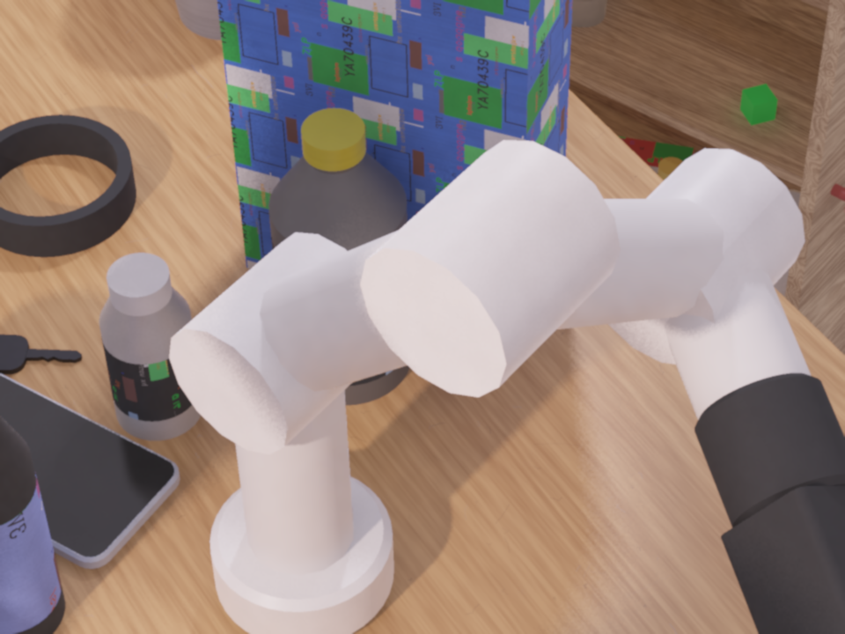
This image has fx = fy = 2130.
[request] how far away is the spot at x=244, y=234 from the camera in this shot
(Unit: meters) Use a full sentence.
[reply] The depth of the spot at x=244, y=234 is 1.139 meters.
[request] Need depth of the bottle at x=144, y=348 from the camera. (Unit: meters) Use a full sentence.
[reply] The camera's distance to the bottle at x=144, y=348 comes out to 1.026 meters.
[request] Please determine how far apart the spot at x=119, y=135 and the bottle at x=144, y=348 are. (Unit: meters) Use a full sentence.
[reply] Measured point to point, the spot at x=119, y=135 and the bottle at x=144, y=348 are 0.213 meters apart.
